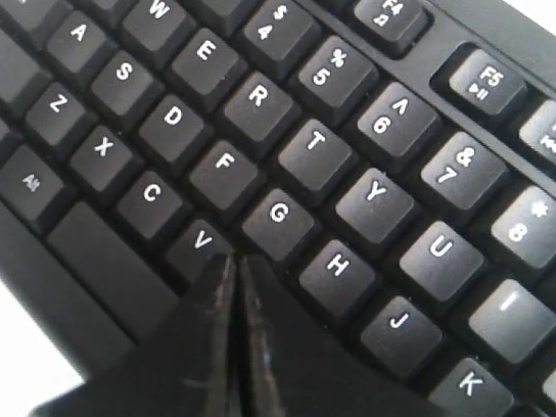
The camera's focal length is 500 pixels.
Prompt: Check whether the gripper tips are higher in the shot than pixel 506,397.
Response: yes

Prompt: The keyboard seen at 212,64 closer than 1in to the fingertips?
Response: no

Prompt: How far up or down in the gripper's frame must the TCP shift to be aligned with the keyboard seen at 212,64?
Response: up by 2.1in

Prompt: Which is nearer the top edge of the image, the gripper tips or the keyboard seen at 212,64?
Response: the keyboard seen at 212,64

